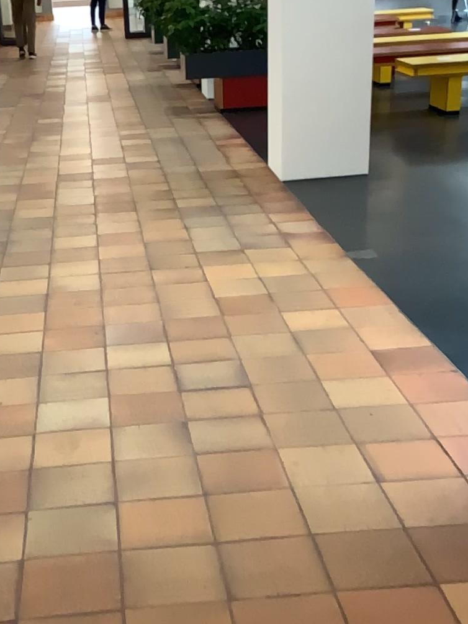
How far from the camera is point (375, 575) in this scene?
7.91 feet

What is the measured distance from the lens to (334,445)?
306 centimetres

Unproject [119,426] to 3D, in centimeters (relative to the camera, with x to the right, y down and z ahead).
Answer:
(-37, 37, 320)

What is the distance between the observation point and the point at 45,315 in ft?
13.7

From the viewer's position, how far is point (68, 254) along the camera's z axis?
195 inches

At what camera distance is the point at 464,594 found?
2.33 m

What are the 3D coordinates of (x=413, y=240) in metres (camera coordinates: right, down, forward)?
(0.88, -0.35, 4.96)

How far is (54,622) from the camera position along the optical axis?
7.36ft

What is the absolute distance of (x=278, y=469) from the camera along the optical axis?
2.93 metres

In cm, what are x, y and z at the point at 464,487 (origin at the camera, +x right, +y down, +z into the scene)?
(65, 49, 281)

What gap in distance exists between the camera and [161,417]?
3256 mm

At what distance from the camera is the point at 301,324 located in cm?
401
